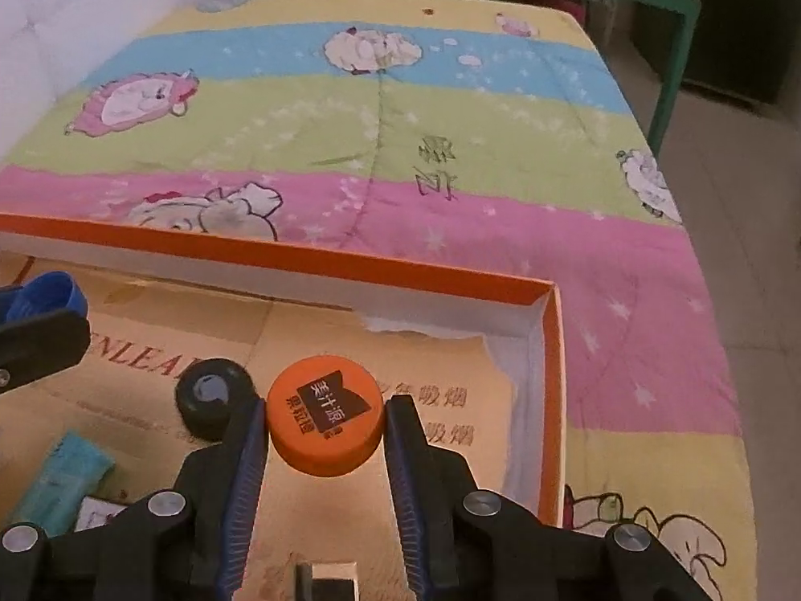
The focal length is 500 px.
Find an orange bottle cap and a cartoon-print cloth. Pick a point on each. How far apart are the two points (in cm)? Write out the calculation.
Orange bottle cap: at (322, 406), depth ≈ 11.7 cm
Cartoon-print cloth: at (416, 127), depth ≈ 30.0 cm
Gap in the image plane ≈ 13.9 cm
Depth gap = 30.0 - 11.7 = 18.3 cm
Distance = sqrt(gap in the image plane^2 + depth gap^2) = sqrt(13.9^2 + 18.3^2) = 23.0 cm
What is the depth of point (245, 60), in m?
0.394
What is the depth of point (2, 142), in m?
0.351
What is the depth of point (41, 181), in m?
0.299
